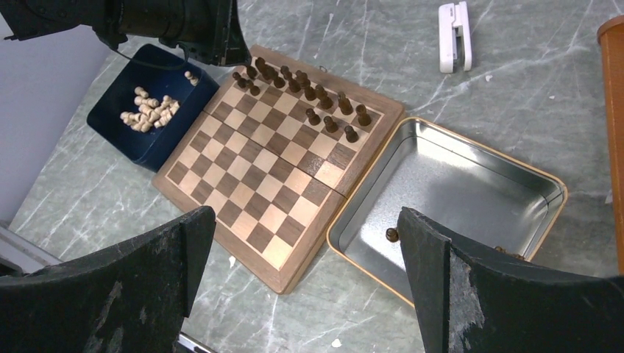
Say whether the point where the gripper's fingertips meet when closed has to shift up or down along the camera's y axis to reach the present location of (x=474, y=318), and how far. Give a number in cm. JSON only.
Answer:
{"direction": "down", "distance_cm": 1.7}

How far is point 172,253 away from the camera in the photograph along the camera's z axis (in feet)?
0.360

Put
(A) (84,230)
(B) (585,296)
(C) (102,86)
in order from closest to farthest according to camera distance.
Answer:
(B) (585,296) → (A) (84,230) → (C) (102,86)

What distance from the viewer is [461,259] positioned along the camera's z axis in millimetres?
85

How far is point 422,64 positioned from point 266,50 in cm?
25.1

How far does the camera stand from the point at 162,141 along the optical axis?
1.626 ft

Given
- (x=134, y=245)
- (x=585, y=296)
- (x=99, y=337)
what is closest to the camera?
(x=585, y=296)

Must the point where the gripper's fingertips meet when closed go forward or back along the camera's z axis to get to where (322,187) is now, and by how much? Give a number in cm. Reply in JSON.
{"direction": "forward", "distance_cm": 26.3}

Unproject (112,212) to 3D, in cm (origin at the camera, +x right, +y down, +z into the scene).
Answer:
(-35.4, 6.4, 54.6)

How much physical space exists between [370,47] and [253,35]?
0.226 metres

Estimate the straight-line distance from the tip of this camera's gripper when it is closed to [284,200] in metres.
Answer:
0.277

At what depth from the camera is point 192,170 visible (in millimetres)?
488

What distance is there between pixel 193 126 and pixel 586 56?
554mm

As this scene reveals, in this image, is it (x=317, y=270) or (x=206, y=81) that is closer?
(x=317, y=270)

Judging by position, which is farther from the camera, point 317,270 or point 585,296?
point 317,270

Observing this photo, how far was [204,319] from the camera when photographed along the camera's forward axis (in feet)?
1.407

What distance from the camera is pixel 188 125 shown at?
51.8 centimetres

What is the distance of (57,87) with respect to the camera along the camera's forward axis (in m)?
0.650

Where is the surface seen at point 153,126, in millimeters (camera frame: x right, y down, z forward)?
(-300, -89, 580)

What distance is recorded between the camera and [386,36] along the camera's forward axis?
49.2cm

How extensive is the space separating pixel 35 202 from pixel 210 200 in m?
0.425

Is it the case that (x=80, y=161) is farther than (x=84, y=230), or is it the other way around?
(x=80, y=161)

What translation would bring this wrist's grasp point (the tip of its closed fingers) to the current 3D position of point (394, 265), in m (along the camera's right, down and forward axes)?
(0.095, 0.088, 0.226)

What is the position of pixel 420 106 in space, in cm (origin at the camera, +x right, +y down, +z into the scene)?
(14.1, -9.4, 43.7)

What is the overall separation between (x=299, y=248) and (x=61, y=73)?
0.641 metres

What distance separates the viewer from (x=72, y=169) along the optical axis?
614mm

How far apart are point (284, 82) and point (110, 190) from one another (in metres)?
0.368
